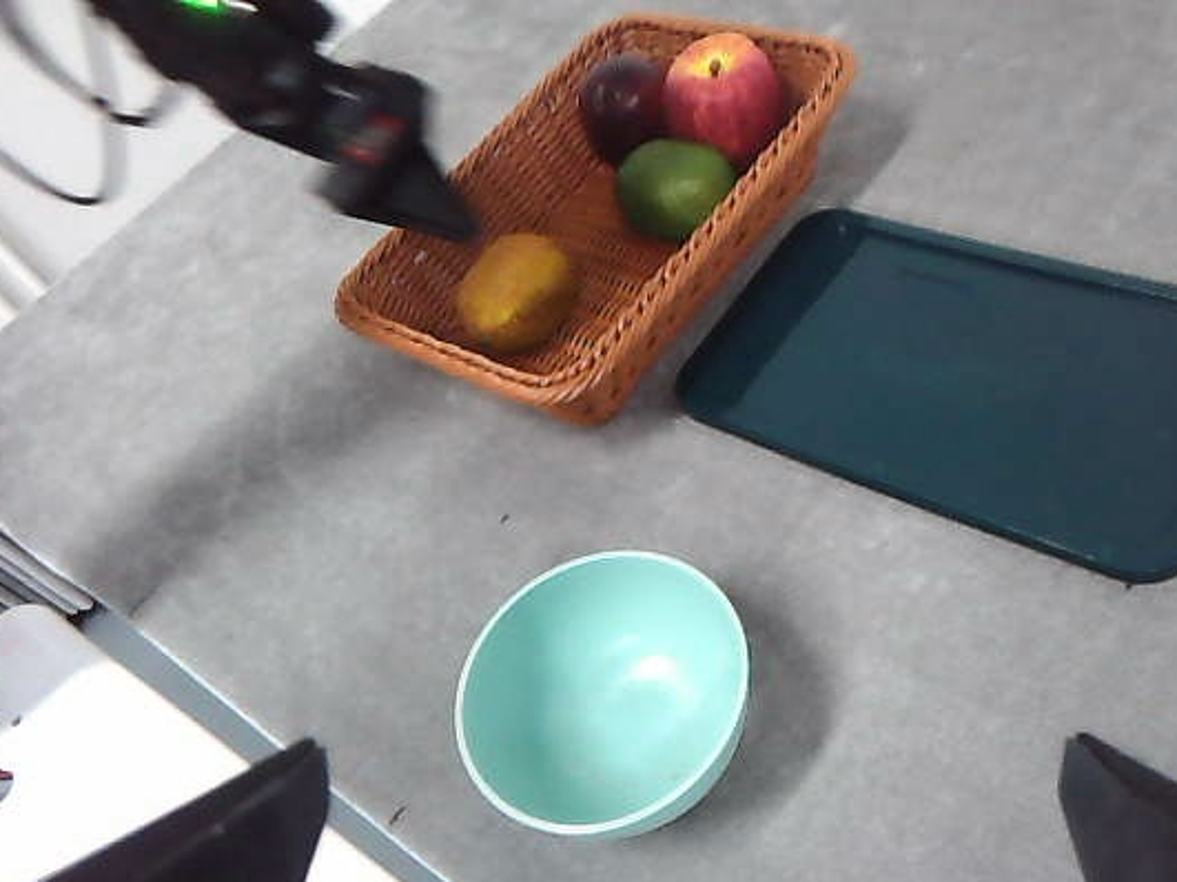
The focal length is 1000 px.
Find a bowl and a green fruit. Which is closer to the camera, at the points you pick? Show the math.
Bowl: at (604, 694), depth ≈ 44.0 cm
Green fruit: at (677, 187), depth ≈ 55.2 cm
Depths: 44.0 < 55.2
Closer: bowl
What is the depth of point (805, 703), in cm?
42.5
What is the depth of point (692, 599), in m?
0.418
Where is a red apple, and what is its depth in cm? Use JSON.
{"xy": [721, 94], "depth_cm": 55.8}
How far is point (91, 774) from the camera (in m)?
0.492
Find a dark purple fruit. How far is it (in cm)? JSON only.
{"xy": [621, 94], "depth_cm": 58.7}
